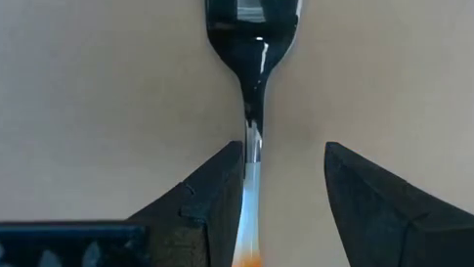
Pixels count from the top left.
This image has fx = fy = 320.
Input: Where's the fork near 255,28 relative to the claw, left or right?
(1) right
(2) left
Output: (2)
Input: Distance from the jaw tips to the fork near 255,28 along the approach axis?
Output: 0.008 m
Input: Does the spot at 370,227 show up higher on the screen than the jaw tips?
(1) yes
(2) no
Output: (2)
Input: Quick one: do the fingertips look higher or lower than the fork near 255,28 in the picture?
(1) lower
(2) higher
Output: (1)
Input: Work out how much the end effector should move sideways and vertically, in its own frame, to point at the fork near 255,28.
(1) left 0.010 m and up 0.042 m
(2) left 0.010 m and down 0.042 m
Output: (1)
